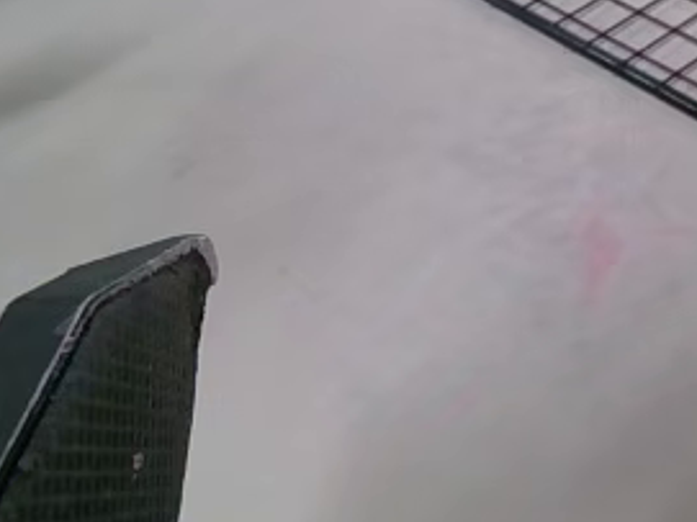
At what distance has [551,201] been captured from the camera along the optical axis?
0.217m

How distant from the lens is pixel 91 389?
2.96 inches

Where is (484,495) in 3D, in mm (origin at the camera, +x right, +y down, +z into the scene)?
(24, 40, 174)

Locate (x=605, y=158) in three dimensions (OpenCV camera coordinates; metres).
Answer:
(0.057, -0.023, 0.221)

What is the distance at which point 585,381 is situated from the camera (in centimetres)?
18.4

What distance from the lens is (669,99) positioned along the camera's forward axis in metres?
0.226

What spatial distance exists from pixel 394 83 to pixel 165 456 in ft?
0.603

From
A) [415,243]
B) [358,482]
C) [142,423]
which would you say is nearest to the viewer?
[142,423]

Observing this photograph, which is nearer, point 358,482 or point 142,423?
point 142,423

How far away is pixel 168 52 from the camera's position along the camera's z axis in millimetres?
300

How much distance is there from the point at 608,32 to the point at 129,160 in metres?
0.127

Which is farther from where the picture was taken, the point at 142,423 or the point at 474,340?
the point at 474,340

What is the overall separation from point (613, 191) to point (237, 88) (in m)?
0.113

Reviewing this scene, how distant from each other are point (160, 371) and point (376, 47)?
19.7cm

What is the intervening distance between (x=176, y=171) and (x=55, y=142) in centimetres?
4.5

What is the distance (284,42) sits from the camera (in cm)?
28.6

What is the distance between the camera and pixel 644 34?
245 millimetres

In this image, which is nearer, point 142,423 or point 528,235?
point 142,423

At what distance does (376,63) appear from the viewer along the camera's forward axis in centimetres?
26.8

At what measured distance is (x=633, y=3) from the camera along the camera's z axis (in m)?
0.255

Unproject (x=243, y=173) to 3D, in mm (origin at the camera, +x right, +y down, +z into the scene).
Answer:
(-25, -22, 253)

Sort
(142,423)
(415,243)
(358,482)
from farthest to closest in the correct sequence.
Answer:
(415,243) > (358,482) > (142,423)

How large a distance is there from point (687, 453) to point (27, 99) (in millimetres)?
219
